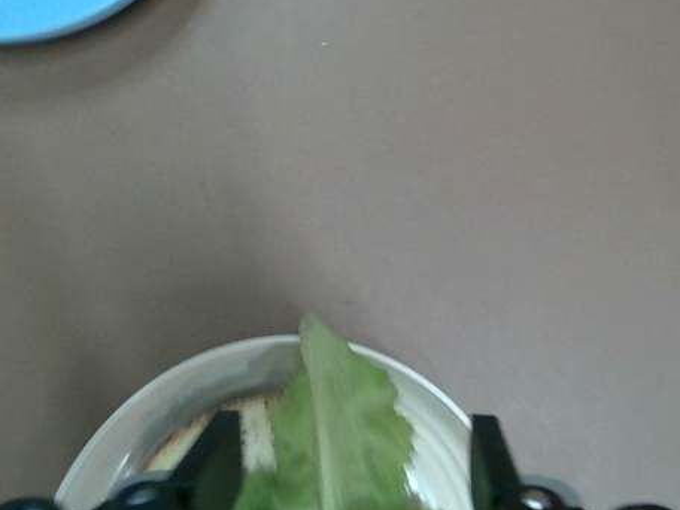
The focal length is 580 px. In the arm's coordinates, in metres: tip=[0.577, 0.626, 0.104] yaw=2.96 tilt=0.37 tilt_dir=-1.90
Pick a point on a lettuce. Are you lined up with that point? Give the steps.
Lettuce: pixel (342, 470)
Where the gripper would land: (359, 428)
Gap right in the picture ~ -0.007 m
Gap up in the picture ~ -0.013 m
Picture right, in the arm's axes = (cos(yaw), sin(yaw)) = (cos(2.96), sin(2.96)) = (-0.984, 0.181)
Picture up, in the arm's axes = (-sin(yaw), cos(yaw)) = (-0.181, -0.984)
Move = gap right * picture right + gap up * picture up = -0.007 * (-0.984, 0.181) + (-0.013) * (-0.181, -0.984) = (0.009, 0.012) m
Goal = tip + move = (0.577, 0.626) + (0.009, 0.012) = (0.586, 0.638) m
Length of the move = sqrt(0.009**2 + 0.012**2) = 0.015 m
Lined up (within 0.02 m)? 0.015 < 0.02, so yes
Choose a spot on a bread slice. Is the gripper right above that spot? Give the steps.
Bread slice: pixel (257, 433)
Where the gripper would land: (359, 428)
Gap right in the picture ~ -0.044 m
Gap up in the picture ~ -0.004 m
Picture right, in the arm's axes = (cos(yaw), sin(yaw)) = (cos(2.96), sin(2.96)) = (-0.984, 0.181)
Picture up, in the arm's axes = (-sin(yaw), cos(yaw)) = (-0.181, -0.984)
Move = gap right * picture right + gap up * picture up = -0.044 * (-0.984, 0.181) + (-0.004) * (-0.181, -0.984) = (0.044, -0.004) m
Goal = tip + move = (0.577, 0.626) + (0.044, -0.004) = (0.621, 0.622) m
Length of the move = sqrt(0.044**2 + (-0.004)**2) = 0.044 m
Lined up (within 0.02 m)? 0.044 >= 0.02, so no
